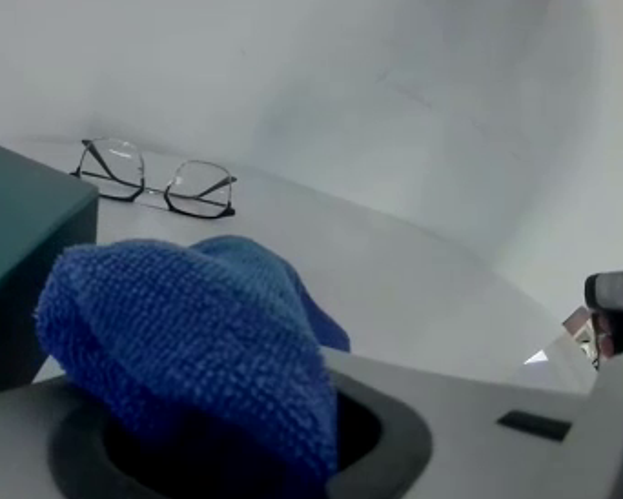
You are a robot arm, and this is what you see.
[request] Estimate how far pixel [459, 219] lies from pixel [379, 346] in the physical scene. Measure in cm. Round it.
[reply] I get 35 centimetres.
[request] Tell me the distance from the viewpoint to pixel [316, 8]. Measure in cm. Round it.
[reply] 22 centimetres or so.
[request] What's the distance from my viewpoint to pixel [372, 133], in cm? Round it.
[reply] 33 centimetres from the camera.
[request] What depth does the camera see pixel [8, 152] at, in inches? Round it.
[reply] Approximately 3 inches.
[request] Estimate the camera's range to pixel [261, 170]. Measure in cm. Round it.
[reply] Depth: 33 centimetres.
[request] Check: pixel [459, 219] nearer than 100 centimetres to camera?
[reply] Yes.
